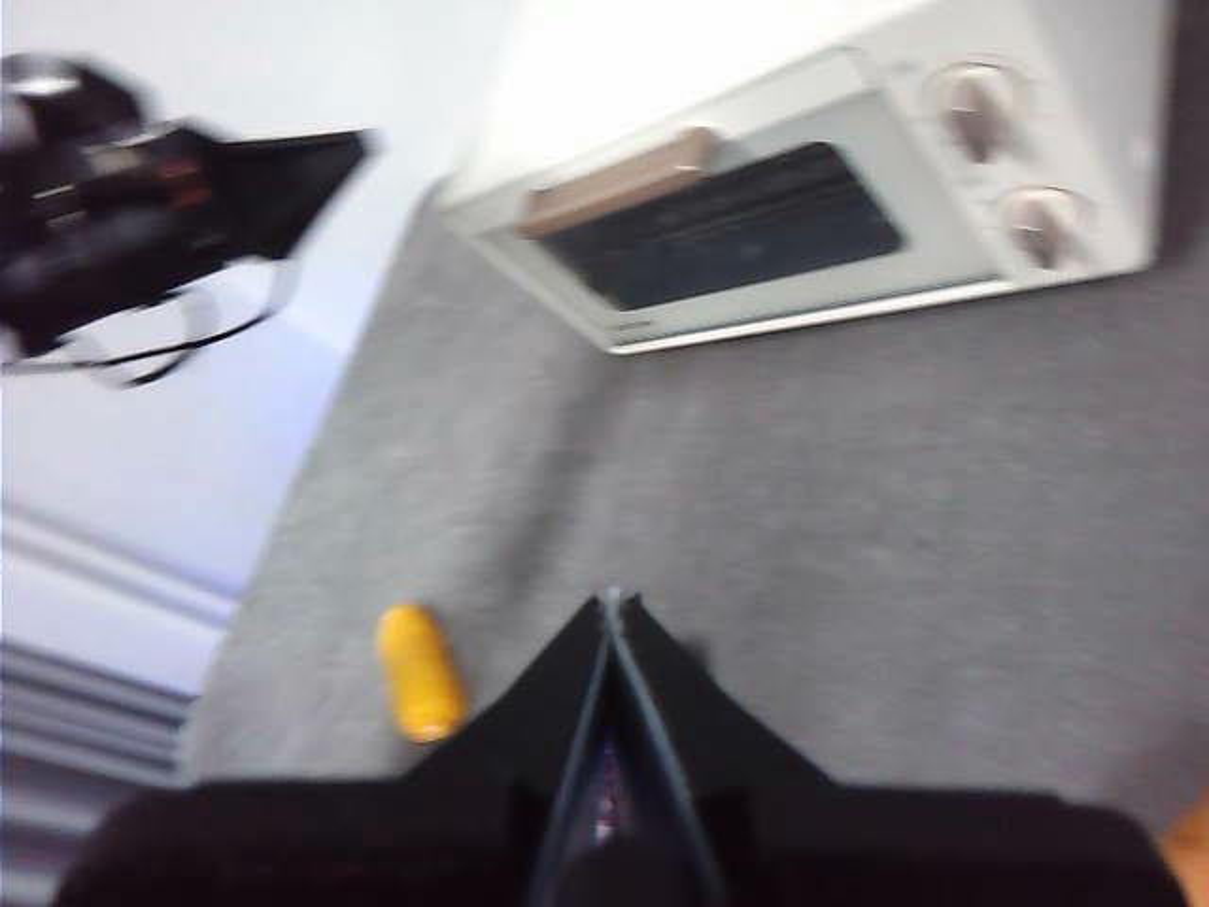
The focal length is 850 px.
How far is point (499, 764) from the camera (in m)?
0.081
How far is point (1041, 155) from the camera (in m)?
0.364
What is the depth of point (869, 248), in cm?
46.1
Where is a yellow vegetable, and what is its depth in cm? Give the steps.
Position in the image: (422, 671)
Endpoints: (387, 679), (453, 664)
Size in the image = √((453 - 387)² + (679 - 664)²) = 68 px
True size ≈ 4.9 cm
Depth = focal length × true size / size in the image = 850 × 4.9 / 68 = 61.2 cm
